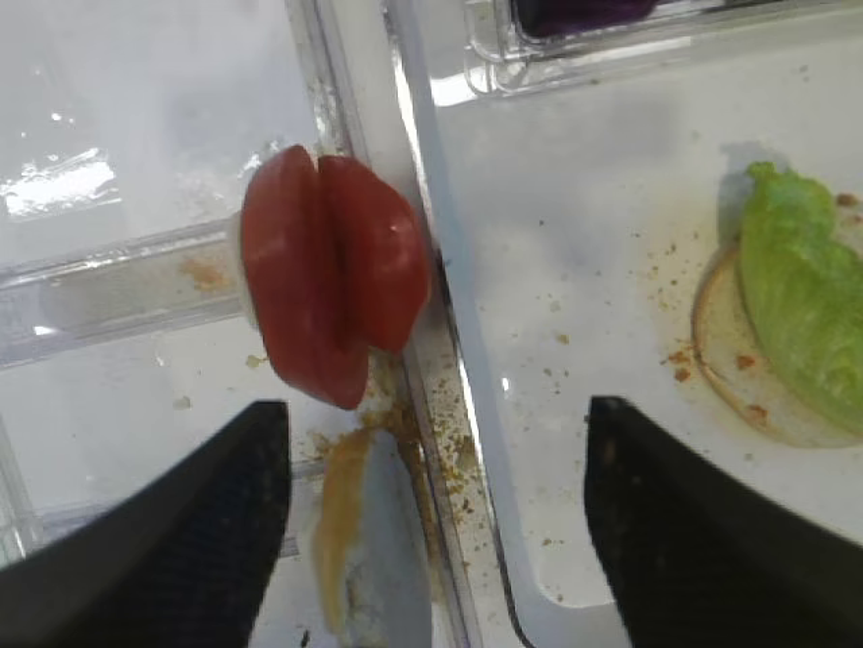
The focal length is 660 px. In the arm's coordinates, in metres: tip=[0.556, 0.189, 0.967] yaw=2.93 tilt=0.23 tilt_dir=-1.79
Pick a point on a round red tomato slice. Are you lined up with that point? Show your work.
Round red tomato slice: pixel (316, 347)
Where the gripper would land: (432, 313)
Offset right in the image ≈ -0.034 m
Offset up in the image ≈ 0.004 m
Image right, in the arm's axes = (cos(yaw), sin(yaw)) = (cos(2.93), sin(2.93)) = (-0.978, 0.210)
Image up, in the arm's axes = (-sin(yaw), cos(yaw)) = (-0.210, -0.978)
Move = offset right * image right + offset up * image up = -0.034 * (-0.978, 0.210) + 0.004 * (-0.210, -0.978) = (0.032, -0.011) m
Goal = tip + move = (0.556, 0.189) + (0.032, -0.011) = (0.588, 0.178) m
Distance to move = sqrt(0.032^2 + (-0.011)^2) = 0.034 m
Lined up (within 0.02 m)? 0.034 >= 0.02, so no
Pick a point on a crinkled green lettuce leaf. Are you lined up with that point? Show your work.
Crinkled green lettuce leaf: pixel (801, 277)
Where the gripper would land: (432, 313)
Offset right in the image ≈ 0.120 m
Offset up in the image ≈ 0.019 m
Image right, in the arm's axes = (cos(yaw), sin(yaw)) = (cos(2.93), sin(2.93)) = (-0.978, 0.210)
Image up, in the arm's axes = (-sin(yaw), cos(yaw)) = (-0.210, -0.978)
Move = offset right * image right + offset up * image up = 0.120 * (-0.978, 0.210) + 0.019 * (-0.210, -0.978) = (-0.121, 0.007) m
Goal = tip + move = (0.556, 0.189) + (-0.121, 0.007) = (0.435, 0.196) m
Distance to move = sqrt((-0.121)^2 + 0.007^2) = 0.121 m
Lined up (within 0.02 m)? 0.121 >= 0.02, so no
